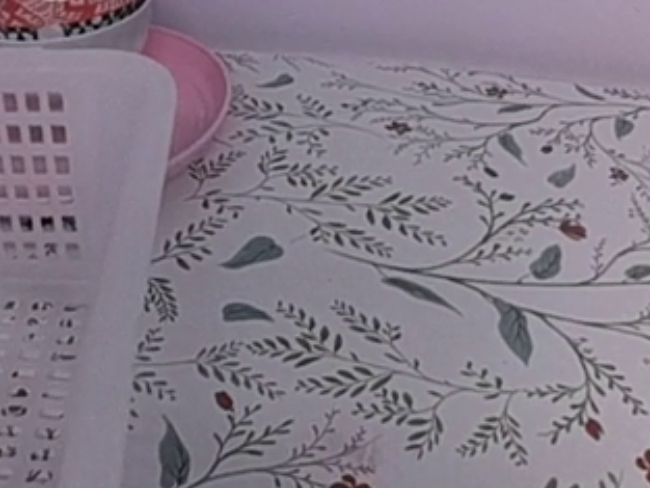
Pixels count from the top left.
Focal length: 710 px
The range from the camera to point (414, 399) is 28.7 centimeters.
The range from the camera to point (200, 405) is 27.9 centimeters.
The range from the camera to point (638, 177) is 41.9 centimeters.
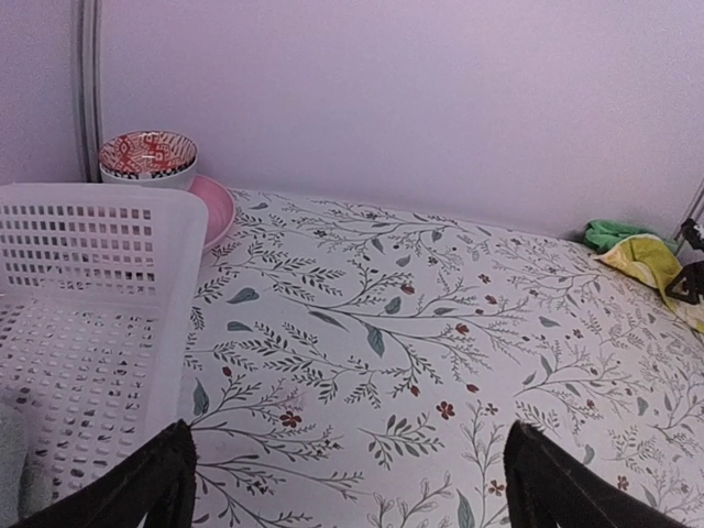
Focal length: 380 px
The range from the camera to point (466, 273) is 45.3 centimeters.
The range from the camera to point (385, 91) is 46.3 centimeters.
The range from the camera to point (107, 296) is 28.6 centimeters.
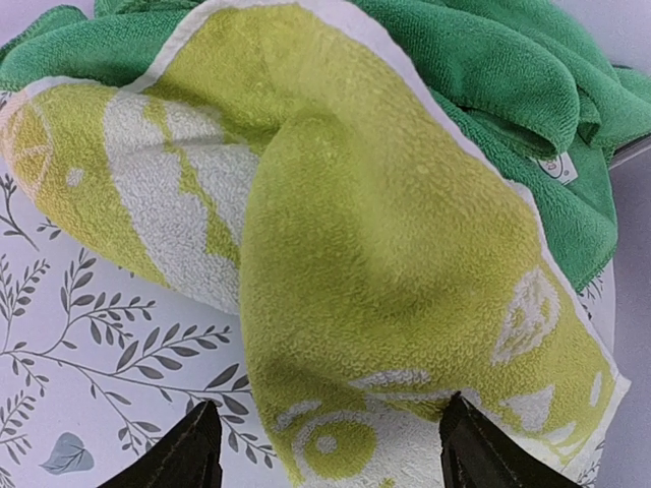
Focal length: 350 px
The range from the camera to point (72, 306) is 11.3 centimeters.
The range from the camera to point (506, 230) is 8.2 centimeters.
The range from the camera to point (313, 207) is 9.0 centimeters.
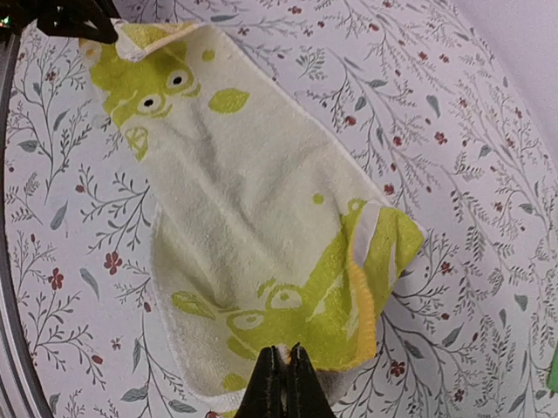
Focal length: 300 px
The range from the camera to point (212, 162) is 24.6 centimeters.
The range from the camera to point (425, 400) is 21.9 centimeters.
The range from the camera to point (413, 291) is 24.5 centimeters.
